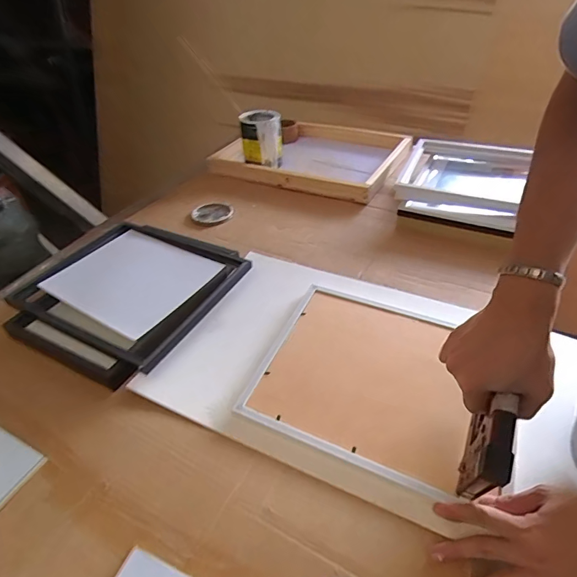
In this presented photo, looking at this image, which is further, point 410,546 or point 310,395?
point 310,395

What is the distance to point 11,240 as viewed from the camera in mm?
1206

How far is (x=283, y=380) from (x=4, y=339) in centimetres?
45.3

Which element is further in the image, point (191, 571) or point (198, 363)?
point (198, 363)

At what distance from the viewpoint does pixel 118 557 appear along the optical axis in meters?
0.407

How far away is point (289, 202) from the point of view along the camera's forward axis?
0.951 m

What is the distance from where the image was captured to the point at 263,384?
0.539 metres

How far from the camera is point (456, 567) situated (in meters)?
0.382

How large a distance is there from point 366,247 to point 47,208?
4.188ft

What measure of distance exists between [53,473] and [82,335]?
18.9 cm

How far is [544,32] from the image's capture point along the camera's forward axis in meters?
1.568

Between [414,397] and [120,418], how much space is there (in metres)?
0.385

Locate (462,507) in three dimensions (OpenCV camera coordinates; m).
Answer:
(0.179, 0.225, 0.411)

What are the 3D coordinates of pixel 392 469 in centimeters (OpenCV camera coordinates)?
(11.9, 20.7, 45.5)

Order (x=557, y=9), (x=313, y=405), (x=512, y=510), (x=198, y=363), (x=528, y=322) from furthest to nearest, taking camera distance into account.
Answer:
(x=557, y=9) → (x=198, y=363) → (x=313, y=405) → (x=512, y=510) → (x=528, y=322)

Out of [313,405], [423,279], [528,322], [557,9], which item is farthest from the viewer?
[557,9]

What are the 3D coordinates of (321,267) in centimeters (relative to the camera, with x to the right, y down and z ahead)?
(6.3, -4.0, 75.2)

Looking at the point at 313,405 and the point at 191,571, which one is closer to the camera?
the point at 191,571

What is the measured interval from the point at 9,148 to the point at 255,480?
1348mm

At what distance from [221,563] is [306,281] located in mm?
437

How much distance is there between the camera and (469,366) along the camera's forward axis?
0.379 metres

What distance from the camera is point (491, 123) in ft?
5.338

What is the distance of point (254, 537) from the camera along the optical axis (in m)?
0.416
